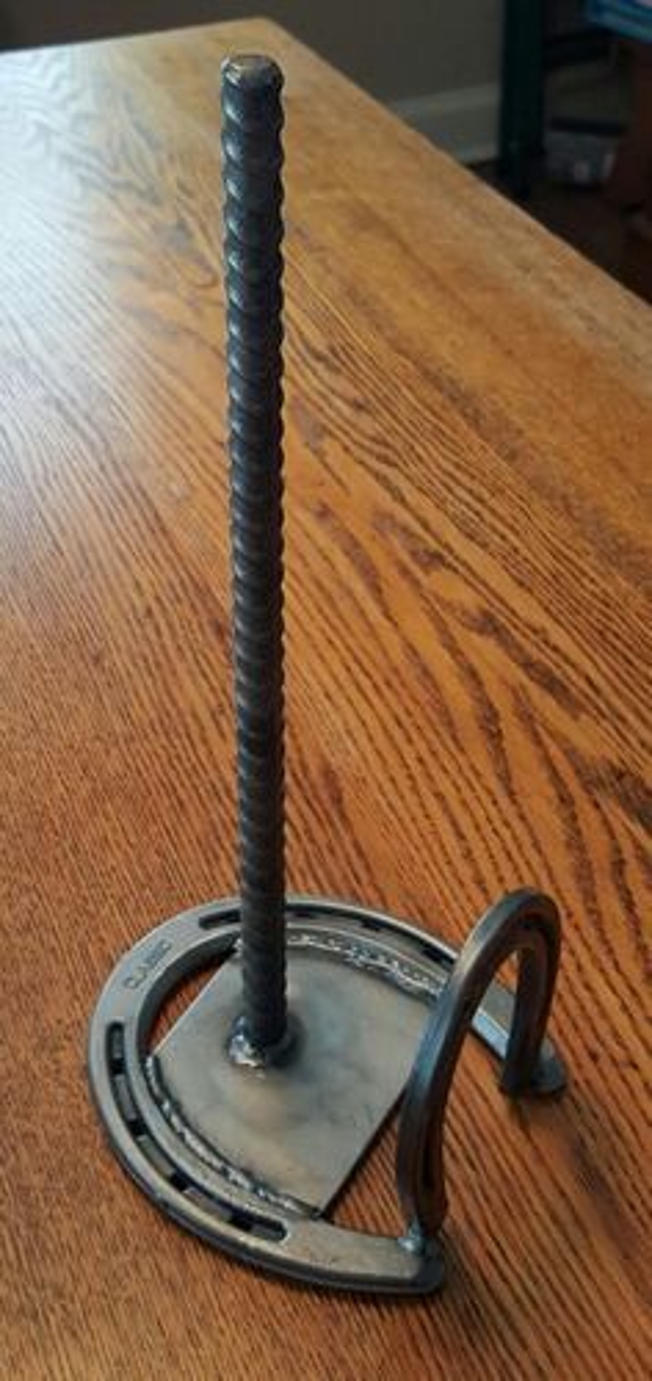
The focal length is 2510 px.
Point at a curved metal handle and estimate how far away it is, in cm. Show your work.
Pixel: (451, 1028)
Opposite edges: (410, 1235), (540, 893)
Apparent size = sqrt((540 - 410)**2 + (1235 - 893)**2) = 366 px
Physical size ~ 10.6 cm
Distance = focal length * physical size / apparent size = 2510 * 10.6 / 366 = 72.7 cm
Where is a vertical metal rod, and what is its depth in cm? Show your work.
Pixel: (255, 528)
Opposite edges: (247, 56), (263, 1059)
Apparent size = sqrt((263 - 247)**2 + (1059 - 56)**2) = 1003 px
Physical size ~ 28.4 cm
Distance = focal length * physical size / apparent size = 2510 * 28.4 / 1003 = 71.1 cm
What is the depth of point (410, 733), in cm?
96.6
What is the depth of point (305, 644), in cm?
101.8
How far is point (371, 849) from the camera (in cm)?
91.1
